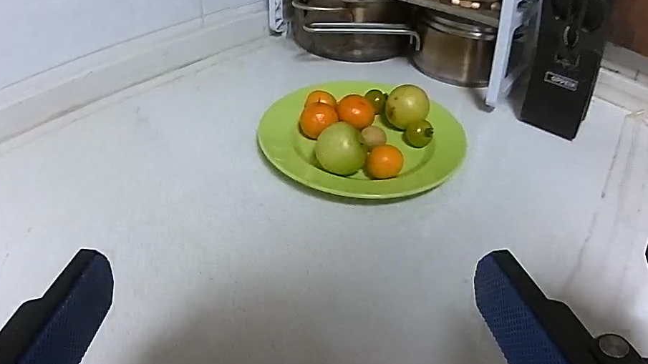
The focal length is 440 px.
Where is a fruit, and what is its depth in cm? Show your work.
Location: (340, 150)
Edges: (330, 126), (349, 175)
Apparent span = sqrt((349 - 330)^2 + (175 - 126)^2) = 53 px
Real span ≈ 4.9 cm
Distance = focal length * real span / apparent span = 440 * 4.9 / 53 = 40.7 cm
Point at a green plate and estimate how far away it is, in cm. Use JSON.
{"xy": [288, 150], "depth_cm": 44.5}
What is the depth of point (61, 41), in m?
0.515
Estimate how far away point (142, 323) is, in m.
0.282
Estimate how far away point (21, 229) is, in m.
0.353
